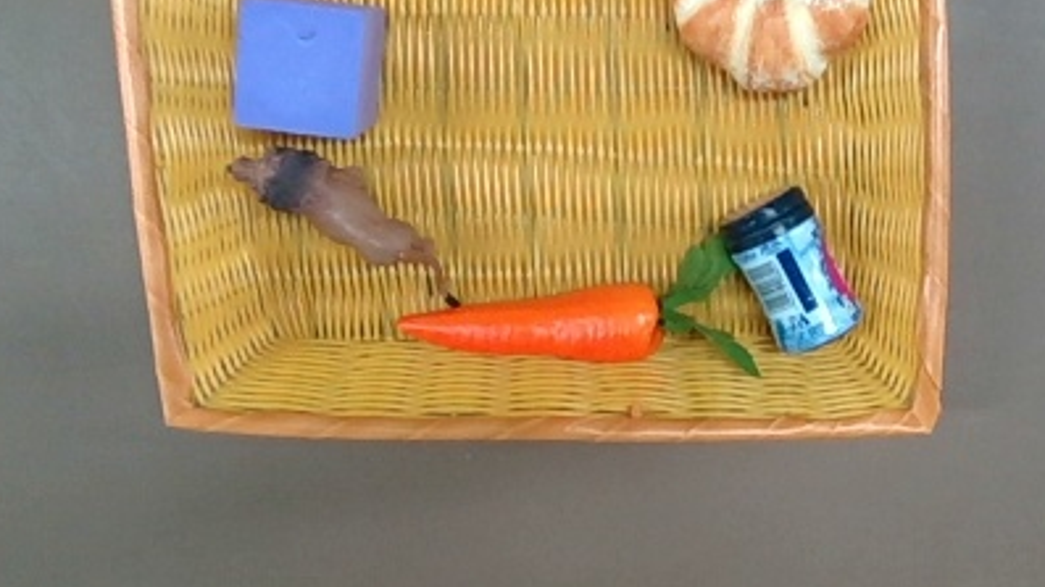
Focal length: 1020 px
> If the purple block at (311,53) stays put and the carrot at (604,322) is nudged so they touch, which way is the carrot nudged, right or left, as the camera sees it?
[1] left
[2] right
1
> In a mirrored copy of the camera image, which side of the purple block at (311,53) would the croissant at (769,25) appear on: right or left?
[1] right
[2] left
2
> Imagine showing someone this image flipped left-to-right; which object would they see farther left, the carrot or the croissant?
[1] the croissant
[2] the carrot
1
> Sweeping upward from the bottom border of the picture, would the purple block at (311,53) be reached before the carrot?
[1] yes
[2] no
2
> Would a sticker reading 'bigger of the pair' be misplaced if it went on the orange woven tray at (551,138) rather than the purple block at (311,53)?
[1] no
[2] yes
1
